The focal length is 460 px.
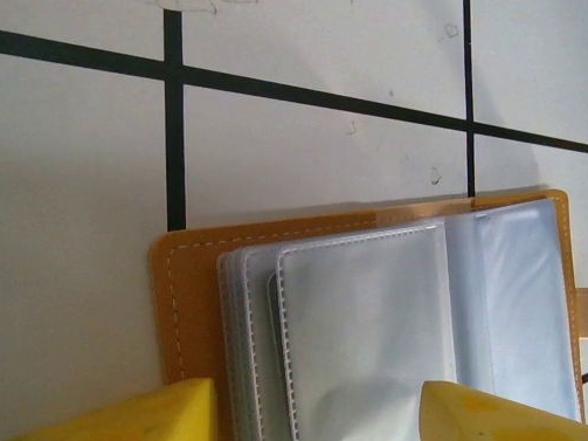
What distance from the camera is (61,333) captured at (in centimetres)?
8.3

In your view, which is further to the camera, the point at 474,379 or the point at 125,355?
the point at 474,379

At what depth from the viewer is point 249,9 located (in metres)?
0.107

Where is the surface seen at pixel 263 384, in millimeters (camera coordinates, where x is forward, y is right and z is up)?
(96, -6, -34)

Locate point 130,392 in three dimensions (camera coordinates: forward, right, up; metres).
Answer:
(0.089, -0.032, -0.033)

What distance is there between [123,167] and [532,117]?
0.152m

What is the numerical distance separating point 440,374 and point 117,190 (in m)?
0.097

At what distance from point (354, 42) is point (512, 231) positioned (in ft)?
0.267

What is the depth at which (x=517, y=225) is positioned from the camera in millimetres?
154

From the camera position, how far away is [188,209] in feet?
0.319

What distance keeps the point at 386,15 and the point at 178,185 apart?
0.260 feet

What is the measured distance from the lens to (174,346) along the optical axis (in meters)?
0.094

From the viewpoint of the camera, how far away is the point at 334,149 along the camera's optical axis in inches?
4.70

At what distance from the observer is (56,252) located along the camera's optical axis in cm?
8.3

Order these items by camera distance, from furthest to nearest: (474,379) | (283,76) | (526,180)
(526,180) → (474,379) → (283,76)

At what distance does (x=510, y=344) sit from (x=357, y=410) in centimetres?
6.9

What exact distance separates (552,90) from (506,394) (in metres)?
0.120

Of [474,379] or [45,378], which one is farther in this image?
[474,379]

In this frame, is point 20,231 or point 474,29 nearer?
point 20,231

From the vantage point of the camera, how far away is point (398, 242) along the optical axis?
0.119 metres

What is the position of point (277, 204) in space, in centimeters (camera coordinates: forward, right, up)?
(10.9, -0.4, 0.4)

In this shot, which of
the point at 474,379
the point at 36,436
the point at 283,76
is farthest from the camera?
the point at 474,379

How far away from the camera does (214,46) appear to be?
10.2 cm
